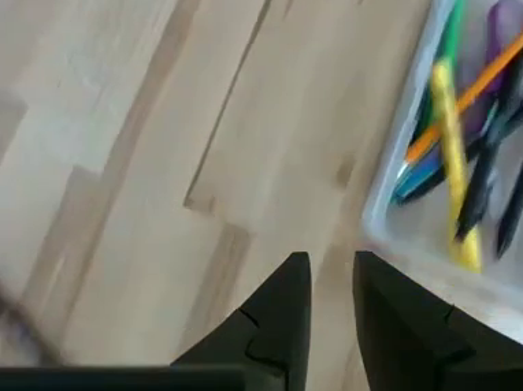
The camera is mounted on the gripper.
Depth-wise, along the approach, the yellow pencil @ (x=452, y=162) lies in front of the fingers by 16.5 cm.
The left-right offset of the yellow pencil @ (x=452, y=162) with respect to the end effector is 8.2 cm to the right.
